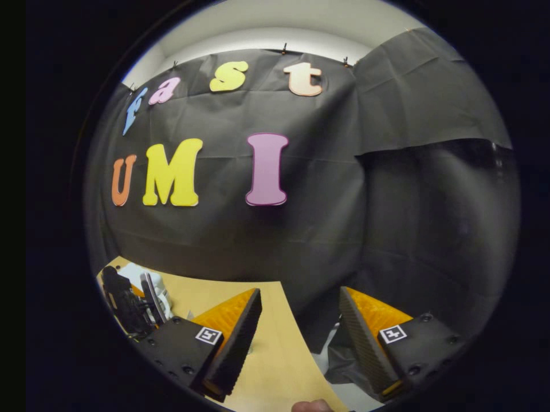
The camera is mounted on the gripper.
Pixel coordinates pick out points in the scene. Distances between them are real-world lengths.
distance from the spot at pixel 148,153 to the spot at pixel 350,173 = 94 centimetres
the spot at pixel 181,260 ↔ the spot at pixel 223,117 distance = 73 centimetres
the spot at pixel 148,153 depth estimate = 70 centimetres
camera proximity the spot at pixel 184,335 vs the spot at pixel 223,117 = the spot at pixel 184,335
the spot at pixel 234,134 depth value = 72 centimetres
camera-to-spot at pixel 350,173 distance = 78 centimetres
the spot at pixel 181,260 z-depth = 75 centimetres
